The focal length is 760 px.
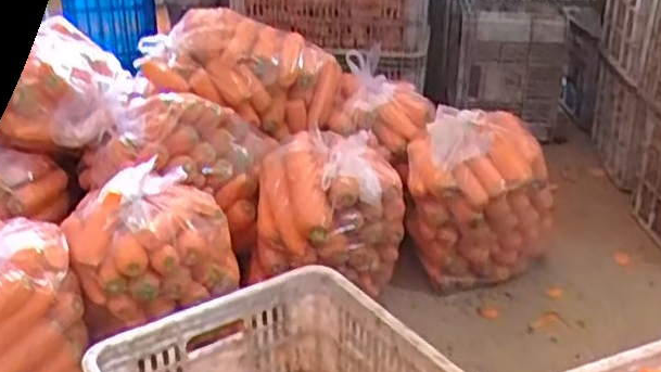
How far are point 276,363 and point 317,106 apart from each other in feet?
2.530

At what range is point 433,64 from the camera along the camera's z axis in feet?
7.839

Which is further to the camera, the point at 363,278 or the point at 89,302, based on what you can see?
the point at 363,278

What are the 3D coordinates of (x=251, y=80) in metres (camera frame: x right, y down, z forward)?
(-0.171, -0.227, 1.646)

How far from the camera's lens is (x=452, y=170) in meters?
1.449

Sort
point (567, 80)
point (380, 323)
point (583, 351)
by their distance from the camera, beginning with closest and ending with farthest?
point (380, 323) < point (583, 351) < point (567, 80)

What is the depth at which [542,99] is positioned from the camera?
278.3 cm

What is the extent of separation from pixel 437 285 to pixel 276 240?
370 mm

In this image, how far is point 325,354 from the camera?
3.737 feet

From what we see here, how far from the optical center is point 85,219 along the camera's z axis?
1234 millimetres

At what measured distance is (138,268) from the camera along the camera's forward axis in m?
1.182

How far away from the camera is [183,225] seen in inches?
47.35

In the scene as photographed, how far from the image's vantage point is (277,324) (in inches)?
42.72

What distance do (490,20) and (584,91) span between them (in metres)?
0.457

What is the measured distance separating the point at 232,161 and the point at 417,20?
1.099 m

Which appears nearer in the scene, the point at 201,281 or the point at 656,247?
the point at 201,281

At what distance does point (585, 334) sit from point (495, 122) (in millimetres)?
438

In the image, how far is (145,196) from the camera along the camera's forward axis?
124.9cm

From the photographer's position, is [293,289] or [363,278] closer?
[293,289]

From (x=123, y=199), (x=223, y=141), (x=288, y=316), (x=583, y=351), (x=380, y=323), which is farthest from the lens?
(x=223, y=141)

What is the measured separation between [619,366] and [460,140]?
66.7 centimetres

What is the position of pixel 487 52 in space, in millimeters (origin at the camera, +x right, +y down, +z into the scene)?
(501, -425, 2440)

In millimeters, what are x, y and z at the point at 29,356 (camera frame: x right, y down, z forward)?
(-438, 248, 1107)
